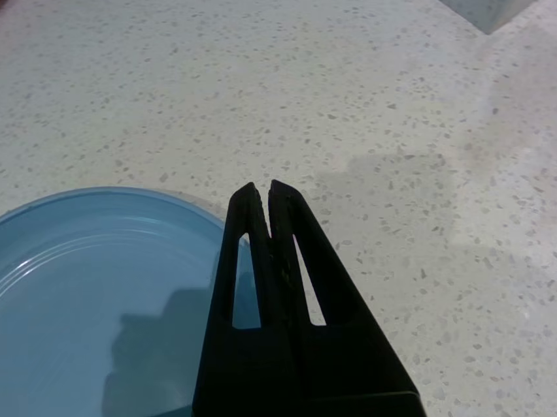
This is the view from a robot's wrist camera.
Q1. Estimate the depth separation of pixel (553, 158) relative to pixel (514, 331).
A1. 0.029 m.

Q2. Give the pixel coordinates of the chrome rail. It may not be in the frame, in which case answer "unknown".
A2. unknown

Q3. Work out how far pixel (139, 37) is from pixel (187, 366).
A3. 0.209 m.

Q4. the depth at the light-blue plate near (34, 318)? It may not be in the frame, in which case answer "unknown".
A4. 0.190 m.

